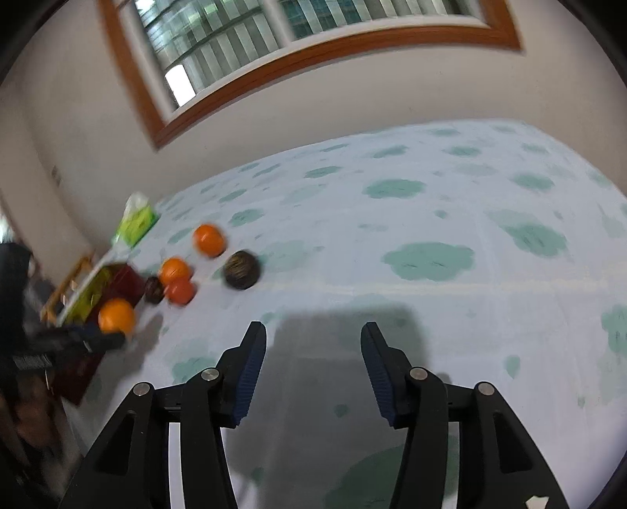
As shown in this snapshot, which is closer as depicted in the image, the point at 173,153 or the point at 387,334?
the point at 387,334

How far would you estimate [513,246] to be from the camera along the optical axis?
0.14 metres

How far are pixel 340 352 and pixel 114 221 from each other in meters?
2.07

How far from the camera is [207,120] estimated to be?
0.75 m

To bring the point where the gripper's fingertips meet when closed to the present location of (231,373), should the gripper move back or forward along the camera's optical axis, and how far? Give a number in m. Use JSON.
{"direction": "back", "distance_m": 0.051}

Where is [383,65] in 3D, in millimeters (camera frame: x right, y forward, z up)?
(205, 493, 579)

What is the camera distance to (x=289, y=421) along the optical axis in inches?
4.55

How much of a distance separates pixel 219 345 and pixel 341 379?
102mm

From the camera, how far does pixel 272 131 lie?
0.73 metres

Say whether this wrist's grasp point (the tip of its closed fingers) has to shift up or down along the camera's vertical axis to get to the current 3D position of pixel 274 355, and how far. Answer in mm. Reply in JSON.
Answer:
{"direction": "down", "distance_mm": 23}

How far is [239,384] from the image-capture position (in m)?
0.07

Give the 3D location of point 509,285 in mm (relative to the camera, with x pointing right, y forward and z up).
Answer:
(133, 123, -13)

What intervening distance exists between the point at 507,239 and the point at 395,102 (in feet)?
2.06

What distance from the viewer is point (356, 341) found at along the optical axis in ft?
0.46

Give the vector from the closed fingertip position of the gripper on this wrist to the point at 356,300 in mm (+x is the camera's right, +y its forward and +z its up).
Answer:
(30, 35, 13)

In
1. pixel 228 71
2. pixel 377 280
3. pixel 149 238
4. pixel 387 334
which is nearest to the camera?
pixel 387 334

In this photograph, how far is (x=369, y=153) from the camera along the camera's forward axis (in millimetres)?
371

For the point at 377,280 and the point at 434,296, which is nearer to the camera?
the point at 434,296

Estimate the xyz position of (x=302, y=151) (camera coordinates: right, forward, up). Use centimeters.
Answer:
(-2.2, 51.2, 26.4)

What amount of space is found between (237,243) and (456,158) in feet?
1.05

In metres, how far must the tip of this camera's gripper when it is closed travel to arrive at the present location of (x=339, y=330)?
0.03

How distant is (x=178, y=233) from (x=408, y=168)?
0.41m

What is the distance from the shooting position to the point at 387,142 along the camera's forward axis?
0.39 metres

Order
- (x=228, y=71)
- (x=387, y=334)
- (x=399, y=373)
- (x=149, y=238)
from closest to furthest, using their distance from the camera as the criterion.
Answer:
(x=399, y=373)
(x=387, y=334)
(x=149, y=238)
(x=228, y=71)

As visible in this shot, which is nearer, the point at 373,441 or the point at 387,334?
the point at 373,441

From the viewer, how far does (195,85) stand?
828mm

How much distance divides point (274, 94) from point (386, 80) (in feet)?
1.18
